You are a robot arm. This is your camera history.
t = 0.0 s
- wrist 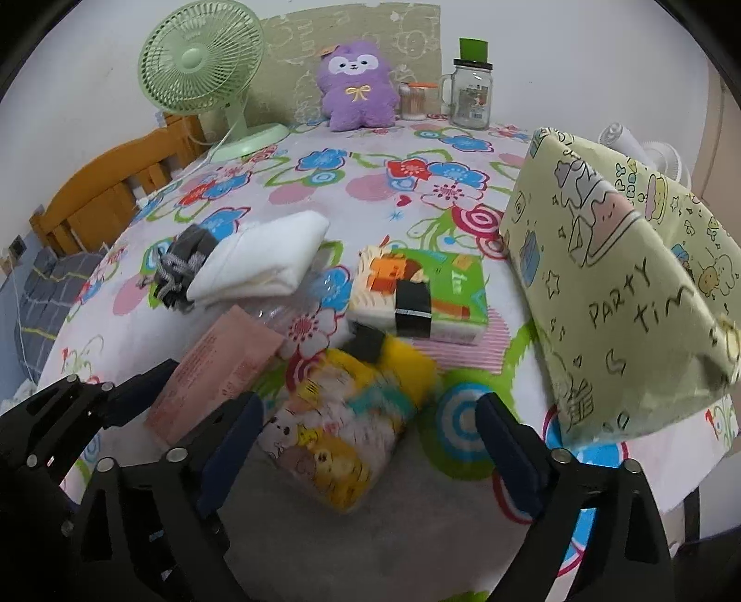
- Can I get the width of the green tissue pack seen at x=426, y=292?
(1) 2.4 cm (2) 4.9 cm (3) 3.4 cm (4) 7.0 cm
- (4)
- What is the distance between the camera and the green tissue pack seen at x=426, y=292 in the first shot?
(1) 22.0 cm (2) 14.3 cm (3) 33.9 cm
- (2)
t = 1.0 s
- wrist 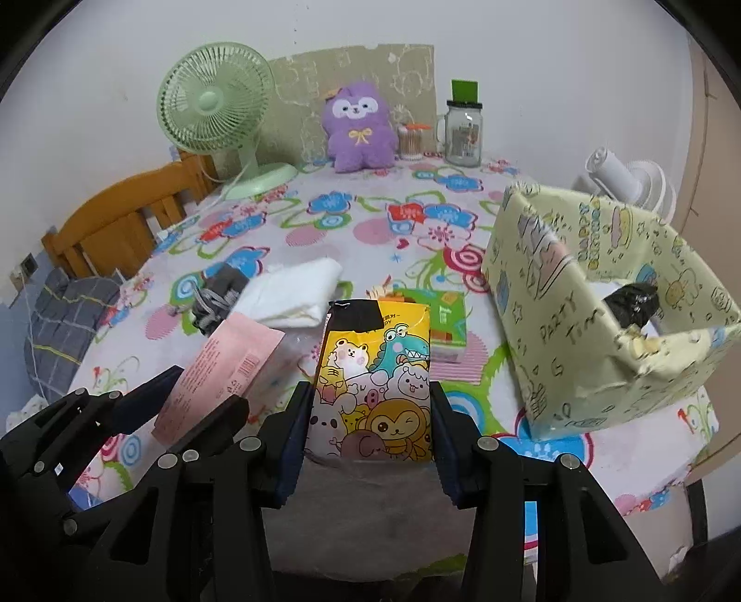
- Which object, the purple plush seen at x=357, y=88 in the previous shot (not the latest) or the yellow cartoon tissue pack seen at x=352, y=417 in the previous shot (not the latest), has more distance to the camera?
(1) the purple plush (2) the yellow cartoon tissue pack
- (1)
